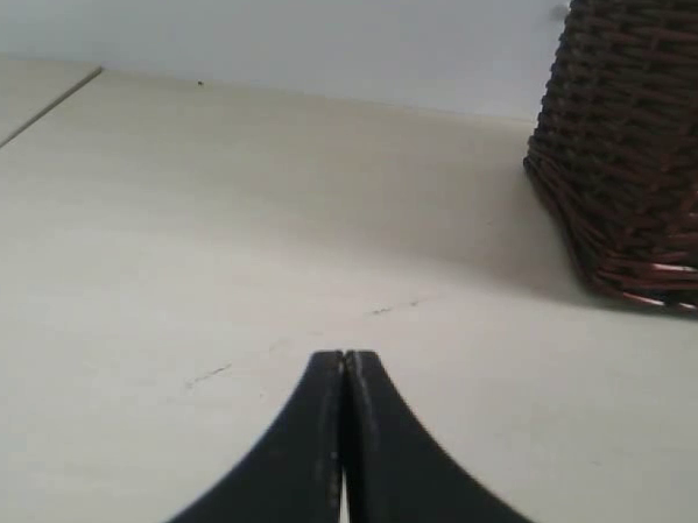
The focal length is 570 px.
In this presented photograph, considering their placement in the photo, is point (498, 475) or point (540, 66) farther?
point (540, 66)

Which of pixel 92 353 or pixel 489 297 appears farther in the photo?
pixel 489 297

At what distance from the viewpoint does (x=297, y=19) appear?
2.023ft

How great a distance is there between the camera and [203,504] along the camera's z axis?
6.7 cm

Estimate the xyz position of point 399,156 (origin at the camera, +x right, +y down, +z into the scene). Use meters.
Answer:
(0.050, -0.104, 0.564)

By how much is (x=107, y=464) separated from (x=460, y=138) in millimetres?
464

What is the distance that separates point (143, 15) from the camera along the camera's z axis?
0.630 meters

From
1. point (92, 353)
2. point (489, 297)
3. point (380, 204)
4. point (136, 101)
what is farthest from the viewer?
point (136, 101)

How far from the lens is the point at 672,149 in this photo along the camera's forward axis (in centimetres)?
35.0

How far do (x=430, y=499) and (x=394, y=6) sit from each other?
611 millimetres

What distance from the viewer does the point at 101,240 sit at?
1.375ft

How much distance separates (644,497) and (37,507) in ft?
0.947

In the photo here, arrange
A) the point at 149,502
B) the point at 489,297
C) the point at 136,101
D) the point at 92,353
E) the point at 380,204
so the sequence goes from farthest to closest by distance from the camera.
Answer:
the point at 136,101
the point at 380,204
the point at 489,297
the point at 92,353
the point at 149,502

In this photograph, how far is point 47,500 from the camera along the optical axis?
266mm

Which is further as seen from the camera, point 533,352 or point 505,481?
point 533,352

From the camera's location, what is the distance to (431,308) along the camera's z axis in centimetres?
39.2

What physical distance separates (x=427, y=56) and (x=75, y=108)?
1.240 feet

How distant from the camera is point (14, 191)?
0.459 metres

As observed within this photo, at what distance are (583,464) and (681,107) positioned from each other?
0.702 feet

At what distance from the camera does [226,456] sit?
0.959 ft

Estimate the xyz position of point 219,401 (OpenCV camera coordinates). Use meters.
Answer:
(-0.071, 0.076, 0.318)

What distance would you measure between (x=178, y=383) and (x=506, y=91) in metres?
0.497

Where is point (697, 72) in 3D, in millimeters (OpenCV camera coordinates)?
(199, -108, 330)
